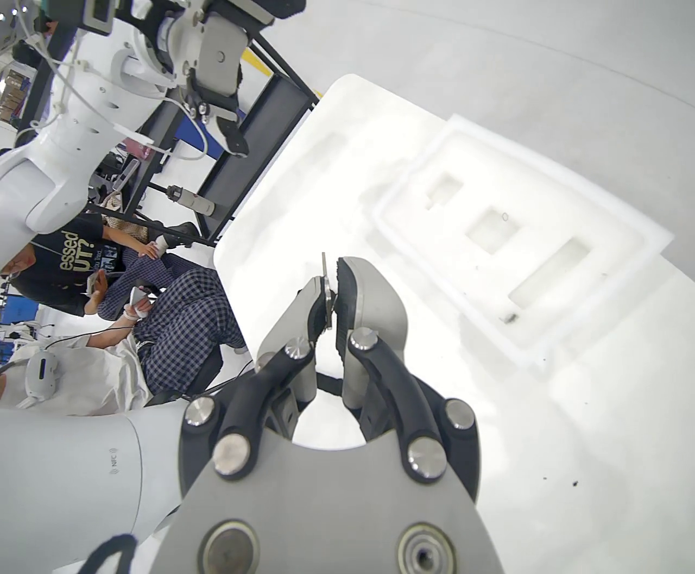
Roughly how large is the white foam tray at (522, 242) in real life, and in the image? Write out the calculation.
True size ≈ 29.5 cm
Edges: (429, 145), (598, 303)
Apparent size = √((598 - 429)² + (303 - 145)²) = 231 px
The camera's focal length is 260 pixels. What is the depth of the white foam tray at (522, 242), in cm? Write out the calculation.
Distance = focal length · true size / apparent size = 260 · 29.5 / 231 = 33.2 cm
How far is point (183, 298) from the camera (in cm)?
96.2
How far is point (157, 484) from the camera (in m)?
0.395
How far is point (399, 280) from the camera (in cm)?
42.3
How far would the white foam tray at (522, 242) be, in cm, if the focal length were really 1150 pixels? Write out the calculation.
Distance = focal length · true size / apparent size = 1150 · 29.5 / 231 = 146.9 cm
